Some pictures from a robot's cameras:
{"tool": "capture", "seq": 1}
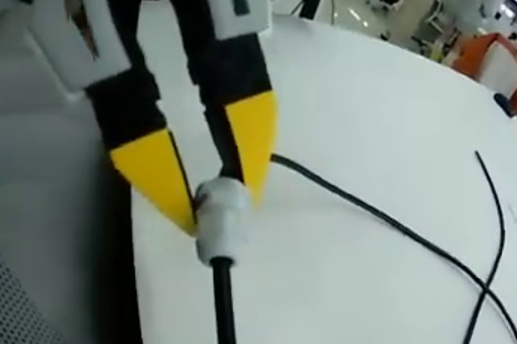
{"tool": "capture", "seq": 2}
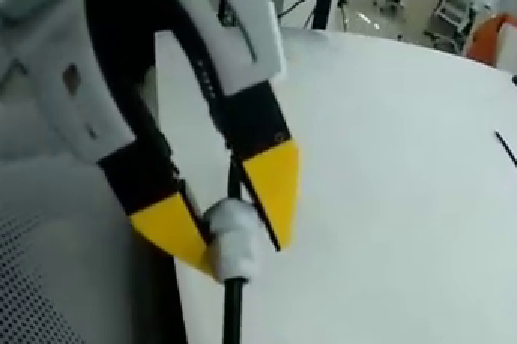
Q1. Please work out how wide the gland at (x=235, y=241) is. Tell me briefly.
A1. roughly 21 millimeters

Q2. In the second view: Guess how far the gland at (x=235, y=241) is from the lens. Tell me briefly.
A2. I'd estimate 119 millimeters.

